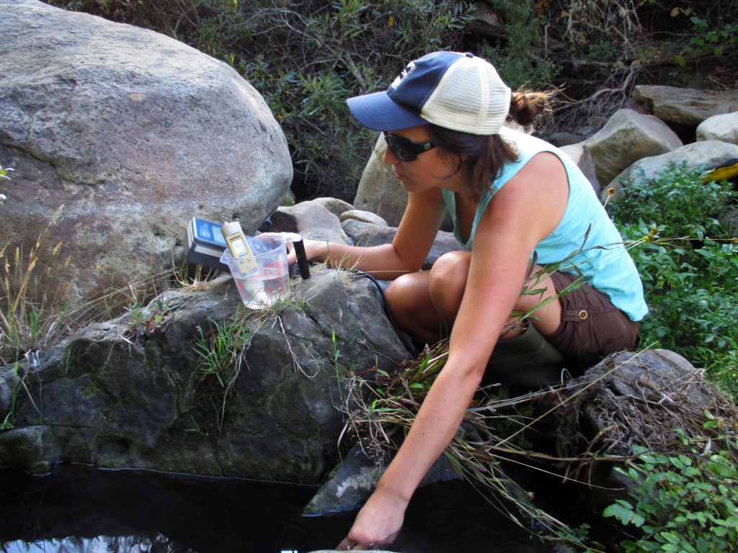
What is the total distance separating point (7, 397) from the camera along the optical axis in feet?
9.06

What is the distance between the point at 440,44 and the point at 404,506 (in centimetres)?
577

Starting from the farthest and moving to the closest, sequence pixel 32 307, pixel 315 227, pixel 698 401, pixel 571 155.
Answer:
pixel 571 155 → pixel 315 227 → pixel 32 307 → pixel 698 401

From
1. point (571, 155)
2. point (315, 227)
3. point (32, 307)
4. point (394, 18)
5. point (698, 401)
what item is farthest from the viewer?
point (394, 18)

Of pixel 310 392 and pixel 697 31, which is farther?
pixel 697 31

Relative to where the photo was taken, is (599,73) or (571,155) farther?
(599,73)

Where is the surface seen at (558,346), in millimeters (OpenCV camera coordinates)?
(749, 278, 2723)

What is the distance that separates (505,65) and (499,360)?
4836mm

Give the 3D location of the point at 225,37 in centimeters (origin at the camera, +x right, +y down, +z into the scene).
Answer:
(-142, -239, 685)

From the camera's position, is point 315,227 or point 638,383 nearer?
point 638,383

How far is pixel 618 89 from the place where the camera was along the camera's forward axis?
24.0ft

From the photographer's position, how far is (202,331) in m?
2.71

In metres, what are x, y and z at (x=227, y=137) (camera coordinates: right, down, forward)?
(-0.79, -0.78, 3.83)

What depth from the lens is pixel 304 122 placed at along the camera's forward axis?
6.91 meters

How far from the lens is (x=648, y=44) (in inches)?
293

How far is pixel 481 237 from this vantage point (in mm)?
2232

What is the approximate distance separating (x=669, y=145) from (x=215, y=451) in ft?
16.0

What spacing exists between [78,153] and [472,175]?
219cm

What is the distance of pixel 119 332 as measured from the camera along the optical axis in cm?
278

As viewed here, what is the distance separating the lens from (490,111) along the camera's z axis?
215cm

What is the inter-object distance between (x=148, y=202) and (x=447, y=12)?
4299mm

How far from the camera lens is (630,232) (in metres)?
3.75

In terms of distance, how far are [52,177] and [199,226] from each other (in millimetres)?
1169
